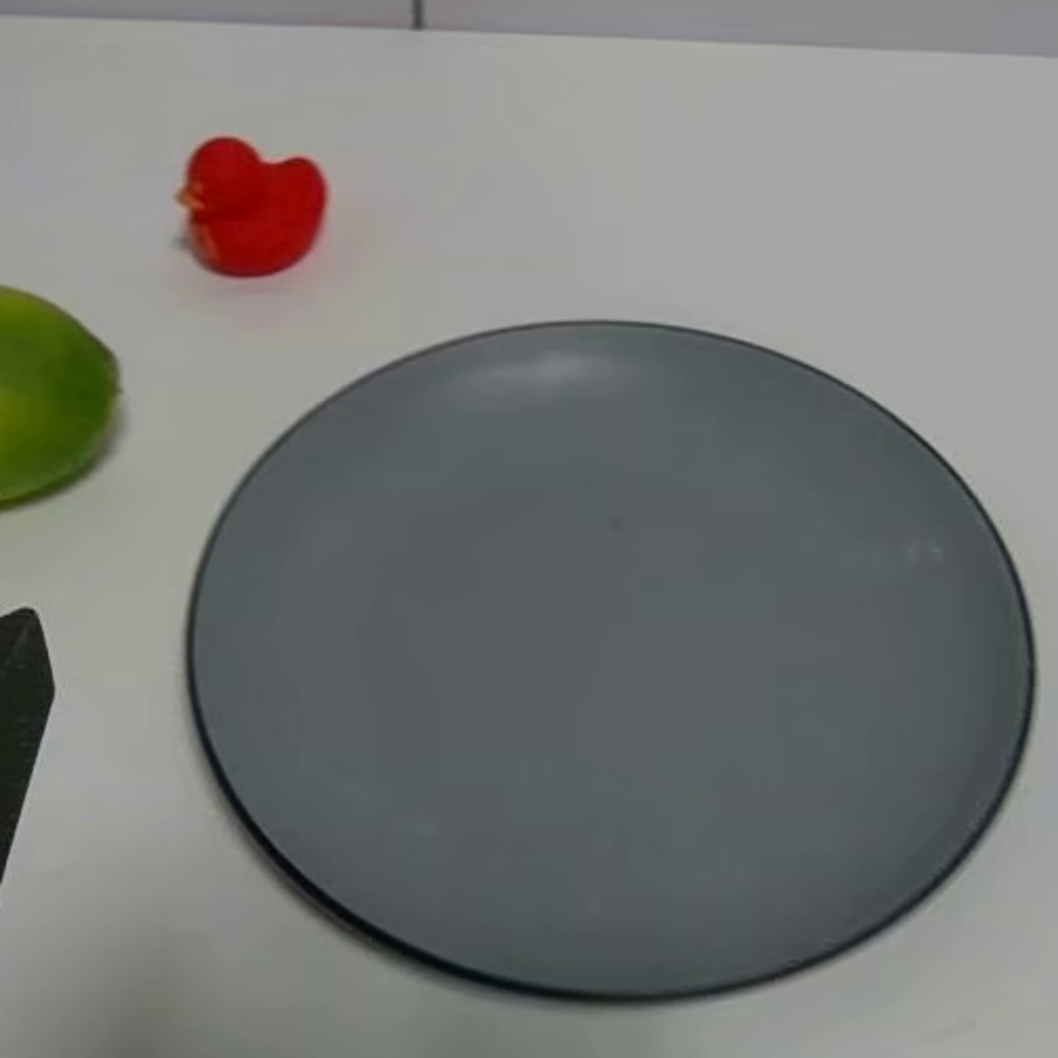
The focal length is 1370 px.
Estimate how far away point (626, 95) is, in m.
0.549
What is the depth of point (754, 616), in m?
0.385
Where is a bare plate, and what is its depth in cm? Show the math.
Location: (611, 653)
Edges: (189, 661), (1031, 661)
Apparent size = 1031 - 189 = 842 px
Actual size: about 22.0 cm
Depth = focal length * actual size / apparent size = 1370 * 22.0 / 842 = 35.8 cm
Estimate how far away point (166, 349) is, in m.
0.467
